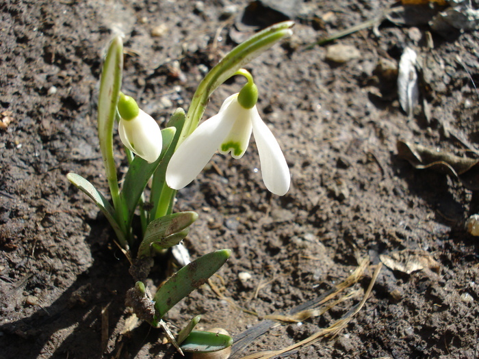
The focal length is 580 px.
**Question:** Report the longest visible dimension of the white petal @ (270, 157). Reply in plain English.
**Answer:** 2.3 cm end to end.

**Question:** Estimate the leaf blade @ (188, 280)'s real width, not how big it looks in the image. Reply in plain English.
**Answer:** About 0.6 cm, judging by the image.

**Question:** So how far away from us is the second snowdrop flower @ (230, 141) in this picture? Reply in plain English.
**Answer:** Estimated at 14.3 cm.

